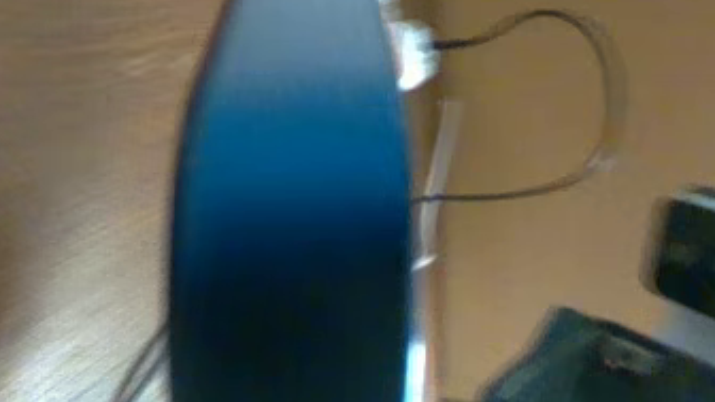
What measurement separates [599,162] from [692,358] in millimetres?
620

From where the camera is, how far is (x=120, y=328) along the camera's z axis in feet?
0.936

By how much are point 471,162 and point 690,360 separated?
0.656 metres

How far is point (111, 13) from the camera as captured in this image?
27.6cm

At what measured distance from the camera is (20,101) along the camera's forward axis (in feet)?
0.757

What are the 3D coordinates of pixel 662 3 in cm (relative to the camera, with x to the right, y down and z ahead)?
(34.0, -22.1, 79.8)

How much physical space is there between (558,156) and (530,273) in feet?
0.517

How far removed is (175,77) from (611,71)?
2.112 ft

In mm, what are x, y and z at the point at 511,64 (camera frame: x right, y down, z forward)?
(189, -168, 872)

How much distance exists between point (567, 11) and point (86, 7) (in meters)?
0.686

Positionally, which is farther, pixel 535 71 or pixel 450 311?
pixel 450 311

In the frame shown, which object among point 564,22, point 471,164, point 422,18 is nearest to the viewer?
point 422,18

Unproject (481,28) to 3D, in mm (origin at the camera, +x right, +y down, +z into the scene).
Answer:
(153, -213, 874)

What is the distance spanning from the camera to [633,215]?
2.820ft

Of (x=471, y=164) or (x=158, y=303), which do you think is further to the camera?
(x=471, y=164)

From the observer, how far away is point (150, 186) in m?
0.305

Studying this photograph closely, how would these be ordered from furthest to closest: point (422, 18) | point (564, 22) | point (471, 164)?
point (471, 164) > point (564, 22) > point (422, 18)

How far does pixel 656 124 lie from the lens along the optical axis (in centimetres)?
82.8

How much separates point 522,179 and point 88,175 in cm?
70.6

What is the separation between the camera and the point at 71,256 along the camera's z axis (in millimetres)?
256

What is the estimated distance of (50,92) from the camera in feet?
0.803

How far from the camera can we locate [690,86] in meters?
0.807
